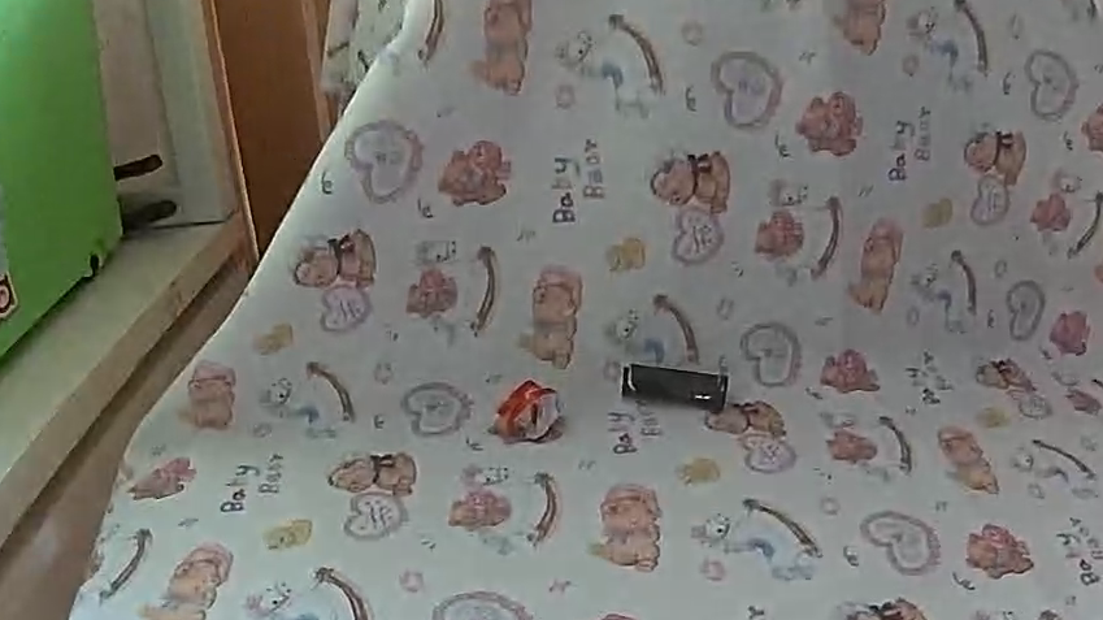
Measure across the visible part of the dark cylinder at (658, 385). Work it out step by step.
Real size ≈ 5.1 cm
Edge pixels: (620, 380), (728, 395)
Apparent size = sqrt((728 - 620)^2 + (395 - 380)^2) = 109 px
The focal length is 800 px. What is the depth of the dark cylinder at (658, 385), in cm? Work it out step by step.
Depth = focal length * real size / apparent size = 800 * 5.1 / 109 = 37.4 cm
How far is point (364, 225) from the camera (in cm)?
33.1
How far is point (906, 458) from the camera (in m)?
0.310
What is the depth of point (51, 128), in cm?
39.9
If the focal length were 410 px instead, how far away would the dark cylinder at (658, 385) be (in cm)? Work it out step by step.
Depth = focal length * real size / apparent size = 410 * 5.1 / 109 = 19.2 cm
